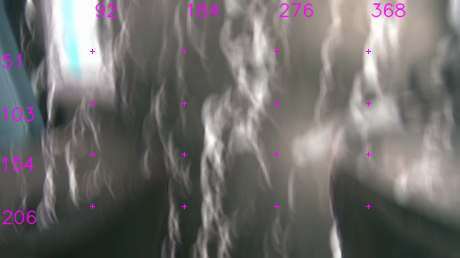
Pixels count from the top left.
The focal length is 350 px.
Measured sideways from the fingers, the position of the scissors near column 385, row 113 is 11.7cm right.
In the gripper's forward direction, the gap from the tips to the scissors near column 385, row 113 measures 11.3cm.
